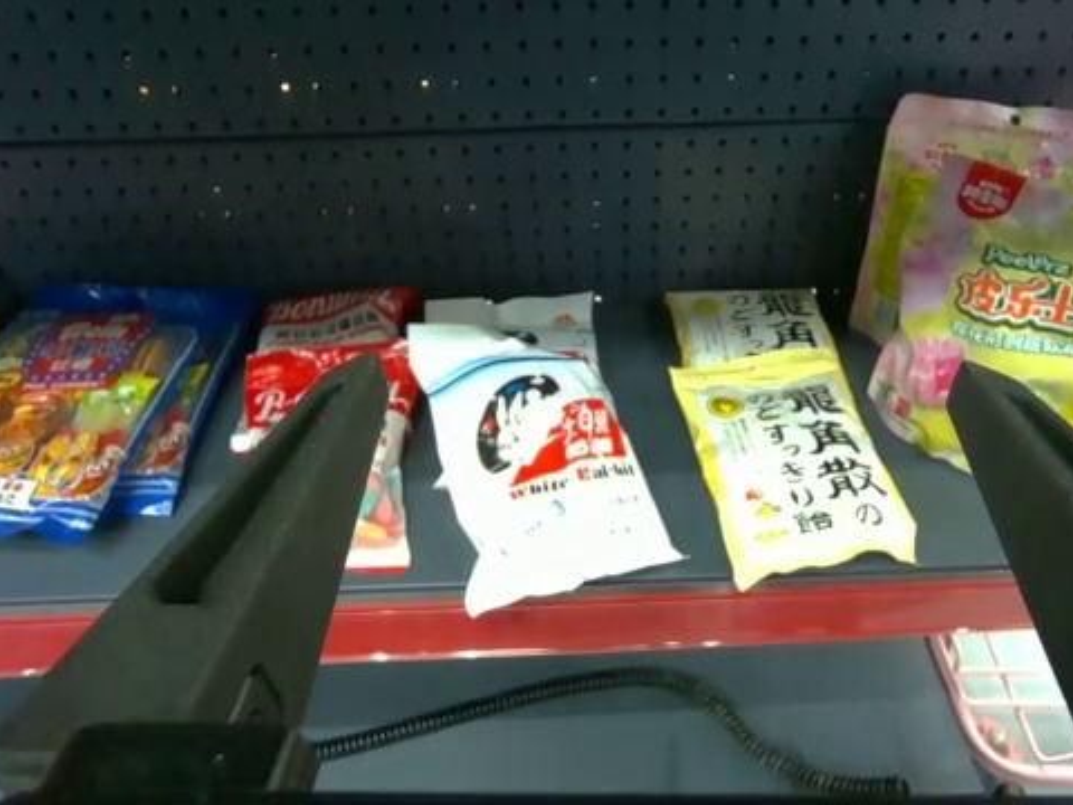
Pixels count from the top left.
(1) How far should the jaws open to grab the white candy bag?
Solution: 0.117 meters
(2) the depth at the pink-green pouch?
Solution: 0.455 meters
